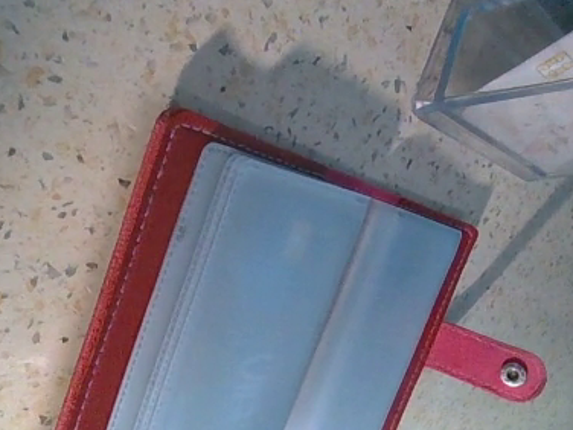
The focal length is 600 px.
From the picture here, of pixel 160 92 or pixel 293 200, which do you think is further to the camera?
pixel 293 200

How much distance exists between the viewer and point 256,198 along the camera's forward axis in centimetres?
14.0

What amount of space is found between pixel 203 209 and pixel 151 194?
14mm

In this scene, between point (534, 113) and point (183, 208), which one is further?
point (534, 113)

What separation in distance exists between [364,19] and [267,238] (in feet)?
0.21

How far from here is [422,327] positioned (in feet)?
0.76

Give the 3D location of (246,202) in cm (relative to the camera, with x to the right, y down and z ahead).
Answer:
(-1.0, -0.3, 13.8)

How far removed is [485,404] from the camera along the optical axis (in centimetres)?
33.8

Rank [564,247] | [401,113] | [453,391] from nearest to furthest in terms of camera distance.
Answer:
[401,113] < [453,391] < [564,247]

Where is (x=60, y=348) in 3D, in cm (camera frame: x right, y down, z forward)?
(-5.1, 3.0, 12.8)

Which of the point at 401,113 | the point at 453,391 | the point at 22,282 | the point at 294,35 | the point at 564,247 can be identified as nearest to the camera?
the point at 22,282

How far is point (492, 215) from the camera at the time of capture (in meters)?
0.26

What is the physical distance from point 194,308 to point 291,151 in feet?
0.17

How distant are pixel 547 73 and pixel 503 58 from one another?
0.044 feet

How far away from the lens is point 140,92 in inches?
4.88

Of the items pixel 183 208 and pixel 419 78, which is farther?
pixel 419 78

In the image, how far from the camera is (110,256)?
0.13 metres

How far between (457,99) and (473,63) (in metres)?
0.01

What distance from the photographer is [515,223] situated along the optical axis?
0.922 feet

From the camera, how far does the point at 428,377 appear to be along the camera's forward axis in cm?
27.3

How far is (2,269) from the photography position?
11.3 centimetres

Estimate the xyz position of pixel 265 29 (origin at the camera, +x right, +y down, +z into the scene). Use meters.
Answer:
(-0.005, -0.043, 0.143)

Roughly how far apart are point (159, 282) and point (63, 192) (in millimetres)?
30
